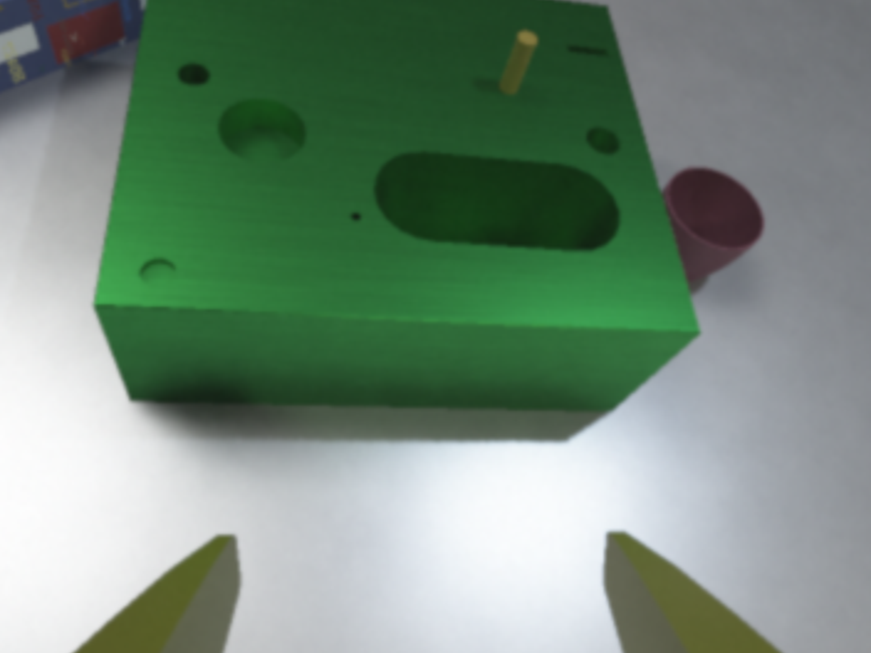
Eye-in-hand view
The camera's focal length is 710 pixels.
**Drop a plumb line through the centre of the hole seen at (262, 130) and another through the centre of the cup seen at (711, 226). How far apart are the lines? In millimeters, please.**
226

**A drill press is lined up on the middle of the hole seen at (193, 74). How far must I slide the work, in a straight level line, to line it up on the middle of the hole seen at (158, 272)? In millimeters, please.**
96

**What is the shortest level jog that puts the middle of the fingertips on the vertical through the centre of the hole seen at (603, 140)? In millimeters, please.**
220

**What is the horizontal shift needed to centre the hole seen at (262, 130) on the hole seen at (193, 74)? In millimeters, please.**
39

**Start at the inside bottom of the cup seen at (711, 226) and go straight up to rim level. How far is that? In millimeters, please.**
39

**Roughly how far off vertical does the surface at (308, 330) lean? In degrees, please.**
0

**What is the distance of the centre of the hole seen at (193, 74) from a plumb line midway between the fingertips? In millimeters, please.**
215

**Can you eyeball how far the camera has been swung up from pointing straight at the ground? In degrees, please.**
32

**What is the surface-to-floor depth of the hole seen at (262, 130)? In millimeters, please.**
16

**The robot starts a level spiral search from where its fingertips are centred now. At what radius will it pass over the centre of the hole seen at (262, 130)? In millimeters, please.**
182

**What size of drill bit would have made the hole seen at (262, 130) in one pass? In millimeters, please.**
34

